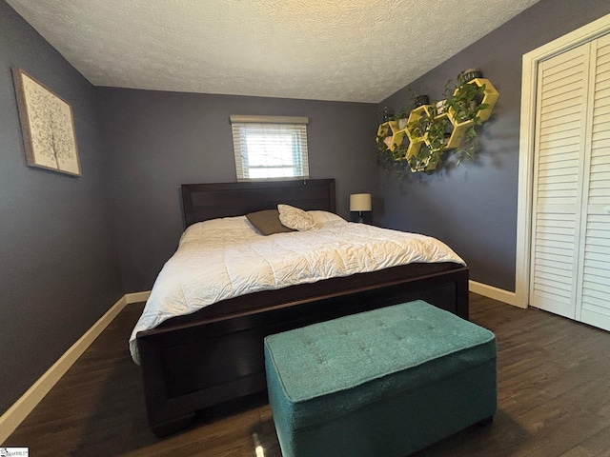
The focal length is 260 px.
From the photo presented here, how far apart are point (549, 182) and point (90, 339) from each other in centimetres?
398

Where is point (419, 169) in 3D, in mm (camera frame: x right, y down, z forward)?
(1368, -698, 3047)

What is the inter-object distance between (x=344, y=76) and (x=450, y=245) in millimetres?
2274

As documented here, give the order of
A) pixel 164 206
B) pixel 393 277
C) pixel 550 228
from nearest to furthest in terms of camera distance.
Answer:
pixel 393 277, pixel 550 228, pixel 164 206

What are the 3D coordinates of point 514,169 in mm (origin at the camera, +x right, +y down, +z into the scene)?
(1836, -514, 2244)

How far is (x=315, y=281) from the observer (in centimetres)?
146

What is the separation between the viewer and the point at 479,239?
261 cm

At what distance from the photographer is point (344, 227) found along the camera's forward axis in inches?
107

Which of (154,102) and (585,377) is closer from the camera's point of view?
(585,377)

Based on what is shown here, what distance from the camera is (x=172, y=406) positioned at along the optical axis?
122 cm

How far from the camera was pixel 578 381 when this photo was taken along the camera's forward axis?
4.62ft

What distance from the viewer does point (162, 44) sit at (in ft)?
6.98

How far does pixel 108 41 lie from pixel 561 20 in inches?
134

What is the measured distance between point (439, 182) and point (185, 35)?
2872mm

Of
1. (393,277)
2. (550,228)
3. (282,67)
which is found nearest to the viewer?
(393,277)

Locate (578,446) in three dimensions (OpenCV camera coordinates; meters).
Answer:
(1.13, 0.90, 1.06)

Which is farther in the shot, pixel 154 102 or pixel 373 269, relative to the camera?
pixel 154 102

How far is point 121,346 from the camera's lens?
2078 mm

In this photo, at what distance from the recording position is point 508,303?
2.38 meters

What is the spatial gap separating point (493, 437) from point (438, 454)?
28cm

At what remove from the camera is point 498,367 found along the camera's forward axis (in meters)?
1.56

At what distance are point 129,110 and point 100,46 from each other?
84 centimetres
